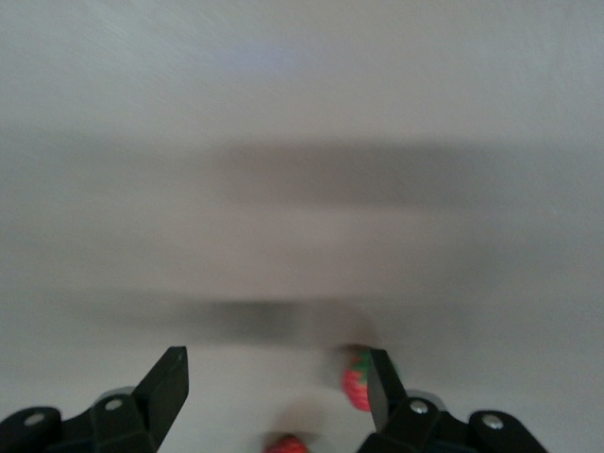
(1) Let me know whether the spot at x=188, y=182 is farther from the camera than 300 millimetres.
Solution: no
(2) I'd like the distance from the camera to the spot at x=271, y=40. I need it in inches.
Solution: 6.2 inches
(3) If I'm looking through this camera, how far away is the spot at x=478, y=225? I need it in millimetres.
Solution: 189 millimetres
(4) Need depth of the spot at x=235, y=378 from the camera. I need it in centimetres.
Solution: 21.5 centimetres
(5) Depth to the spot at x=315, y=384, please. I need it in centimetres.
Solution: 21.8 centimetres
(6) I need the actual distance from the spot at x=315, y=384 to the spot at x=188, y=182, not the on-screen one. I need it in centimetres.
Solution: 13.8 centimetres
